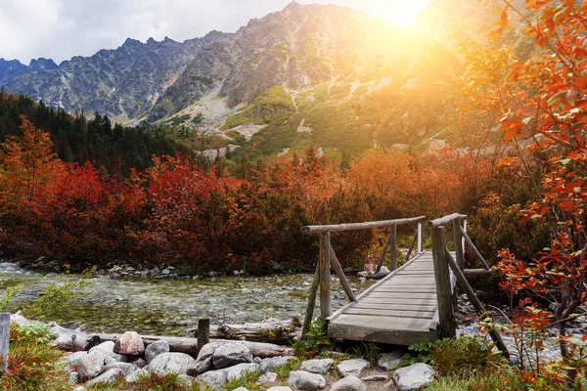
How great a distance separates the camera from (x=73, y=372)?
504 centimetres

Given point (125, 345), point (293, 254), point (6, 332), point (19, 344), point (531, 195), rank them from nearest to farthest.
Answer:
point (6, 332) < point (19, 344) < point (125, 345) < point (531, 195) < point (293, 254)

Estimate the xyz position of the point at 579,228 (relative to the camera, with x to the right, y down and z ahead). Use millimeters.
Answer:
(2969, 340, 3395)

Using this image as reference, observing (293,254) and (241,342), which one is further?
(293,254)

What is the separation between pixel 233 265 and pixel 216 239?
4.83 ft

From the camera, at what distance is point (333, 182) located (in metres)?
26.0

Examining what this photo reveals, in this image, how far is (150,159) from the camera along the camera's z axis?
3051 inches

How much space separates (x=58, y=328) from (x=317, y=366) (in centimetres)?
547

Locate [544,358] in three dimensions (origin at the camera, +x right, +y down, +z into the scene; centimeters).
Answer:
(410, 266, 534)

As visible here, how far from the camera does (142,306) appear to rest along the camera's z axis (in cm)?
991

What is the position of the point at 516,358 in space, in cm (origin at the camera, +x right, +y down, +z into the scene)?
(350, 256, 514)

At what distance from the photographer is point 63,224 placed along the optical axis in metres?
19.1

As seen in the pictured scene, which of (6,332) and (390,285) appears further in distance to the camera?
(390,285)

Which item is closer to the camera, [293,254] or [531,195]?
[531,195]

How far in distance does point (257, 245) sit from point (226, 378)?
10641 mm

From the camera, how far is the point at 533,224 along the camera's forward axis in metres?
9.09

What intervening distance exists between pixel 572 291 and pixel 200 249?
13.5 metres

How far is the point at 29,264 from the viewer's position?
17.9m

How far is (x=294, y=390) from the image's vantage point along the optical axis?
14.0ft

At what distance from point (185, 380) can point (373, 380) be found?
2651 mm

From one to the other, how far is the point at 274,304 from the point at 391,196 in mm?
16220

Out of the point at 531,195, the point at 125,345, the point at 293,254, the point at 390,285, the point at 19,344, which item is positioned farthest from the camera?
the point at 293,254

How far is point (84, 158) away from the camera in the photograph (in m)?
64.6
